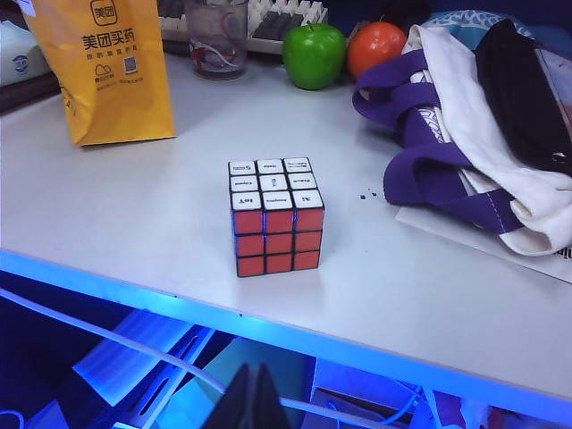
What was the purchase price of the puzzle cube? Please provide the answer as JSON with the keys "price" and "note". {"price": null, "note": "The purchase price cannot be determined from the photo."}
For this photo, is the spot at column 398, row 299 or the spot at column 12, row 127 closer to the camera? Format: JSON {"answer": "spot at column 398, row 299"}
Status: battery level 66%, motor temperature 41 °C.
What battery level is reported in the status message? 66%
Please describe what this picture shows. The picture shows a white table holding a puzzle cube, a yellow bag, a clear cup, green and red fruit, part of a keyboard, and a pile of fabric items.
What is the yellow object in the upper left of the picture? A yellow bag with printed text
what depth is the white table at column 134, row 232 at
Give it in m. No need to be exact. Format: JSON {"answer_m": 0.30}
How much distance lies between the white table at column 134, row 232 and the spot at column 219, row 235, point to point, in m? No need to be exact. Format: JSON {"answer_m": 0.06}
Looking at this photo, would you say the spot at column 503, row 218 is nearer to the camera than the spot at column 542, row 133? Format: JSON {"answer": true}
